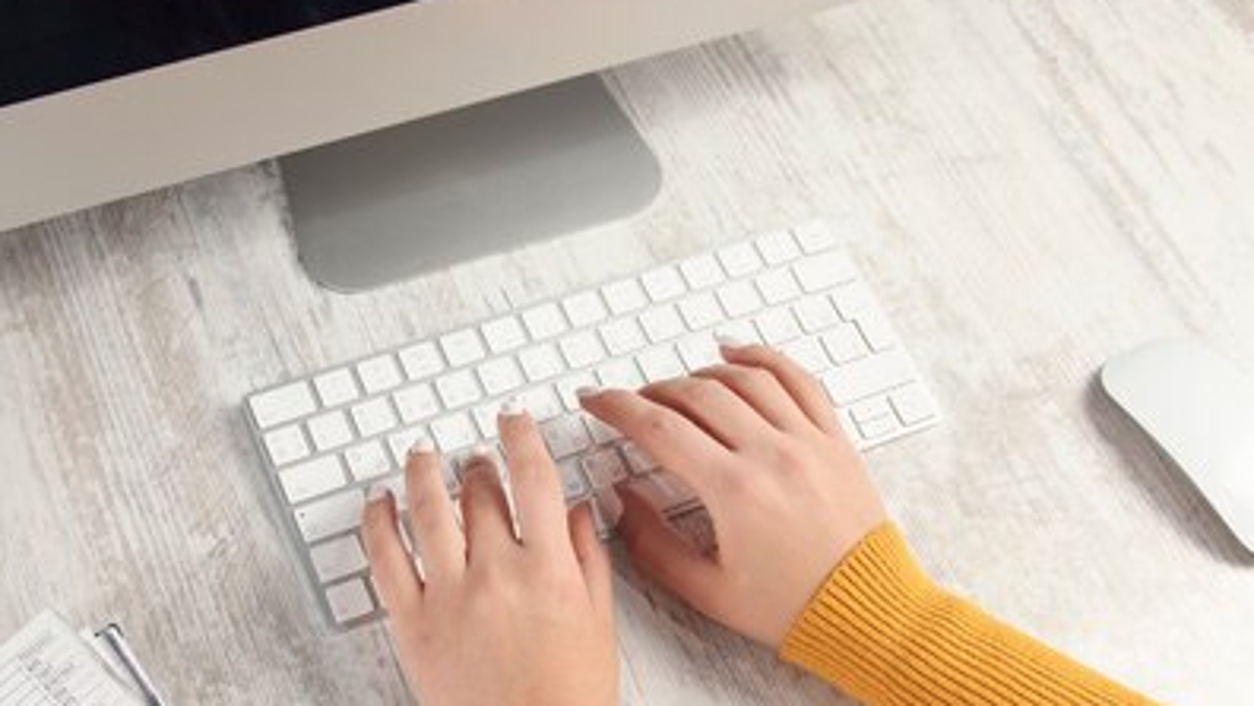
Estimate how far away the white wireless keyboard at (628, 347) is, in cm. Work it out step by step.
Edge pixels: (286, 514), (887, 316)
Real size ≈ 28.4 cm
Size in the image = √((887 - 286)² + (514 - 316)²) = 633 px
Focal length ≈ 1600 px
Distance = focal length × real size / size in the image = 1600 × 28.4 / 633 = 71.8 cm
